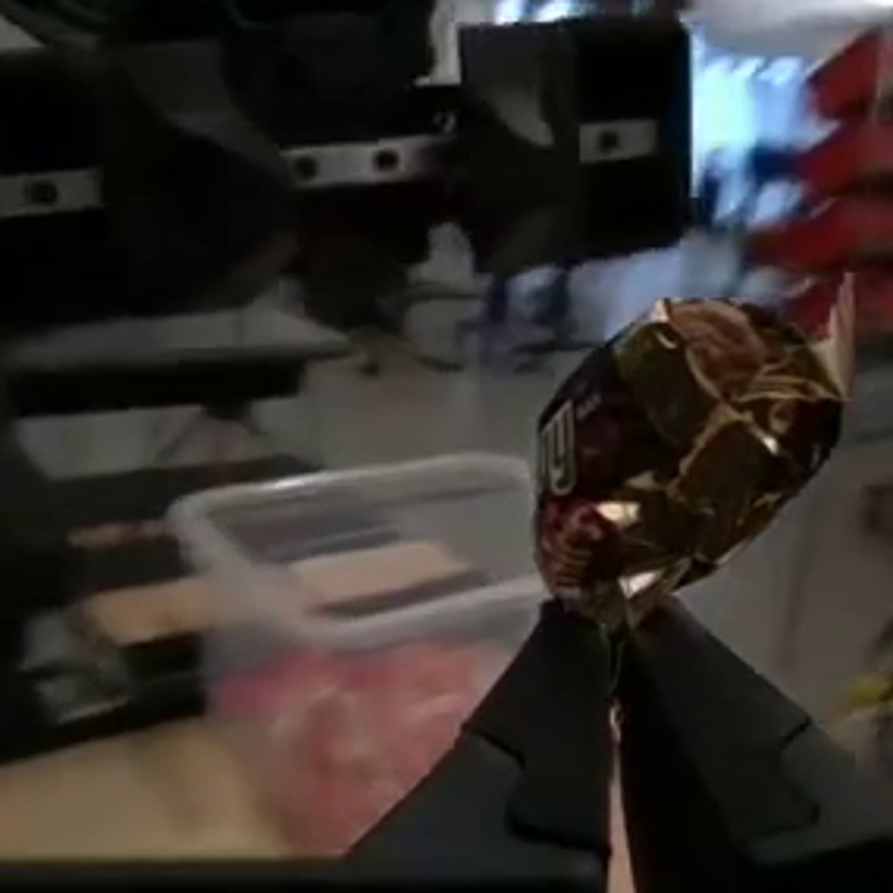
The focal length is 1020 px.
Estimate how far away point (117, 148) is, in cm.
22.6
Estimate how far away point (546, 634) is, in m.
0.095
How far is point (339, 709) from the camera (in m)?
0.552
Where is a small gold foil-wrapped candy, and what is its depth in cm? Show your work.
Pixel: (690, 418)
Edges: (542, 575), (790, 327)
Size in the image = sqrt((790 - 542)^2 + (575 - 327)^2) = 351 px
True size: about 3.4 cm
Depth = focal length * true size / size in the image = 1020 * 3.4 / 351 = 9.9 cm
